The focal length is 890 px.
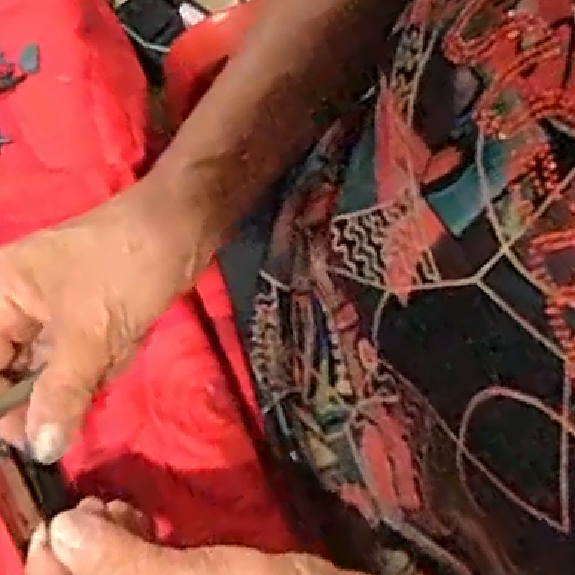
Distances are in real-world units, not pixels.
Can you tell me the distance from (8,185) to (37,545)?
0.203 meters

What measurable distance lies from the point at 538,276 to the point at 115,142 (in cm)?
26.8

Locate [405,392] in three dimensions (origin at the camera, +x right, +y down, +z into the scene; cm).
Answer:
(4.3, 3.9, 34.7)

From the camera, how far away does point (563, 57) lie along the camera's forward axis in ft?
0.805

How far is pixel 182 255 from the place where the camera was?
0.336 m

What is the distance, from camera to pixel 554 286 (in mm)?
258

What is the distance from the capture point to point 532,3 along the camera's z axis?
253 millimetres

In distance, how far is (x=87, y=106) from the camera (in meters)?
0.467

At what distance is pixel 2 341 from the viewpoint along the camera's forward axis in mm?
330

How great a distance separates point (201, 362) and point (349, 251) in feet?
0.348

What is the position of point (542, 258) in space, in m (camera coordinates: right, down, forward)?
(0.070, -0.009, 0.261)

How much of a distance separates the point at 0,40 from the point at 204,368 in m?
0.219

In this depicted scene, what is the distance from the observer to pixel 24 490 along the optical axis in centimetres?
39.8

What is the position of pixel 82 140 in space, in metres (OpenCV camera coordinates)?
(-0.108, -0.078, 0.458)

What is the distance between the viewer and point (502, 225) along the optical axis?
27.5 cm

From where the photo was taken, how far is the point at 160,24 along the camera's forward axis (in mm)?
804

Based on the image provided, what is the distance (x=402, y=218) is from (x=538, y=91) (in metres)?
0.076

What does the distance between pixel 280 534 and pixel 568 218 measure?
0.252 meters
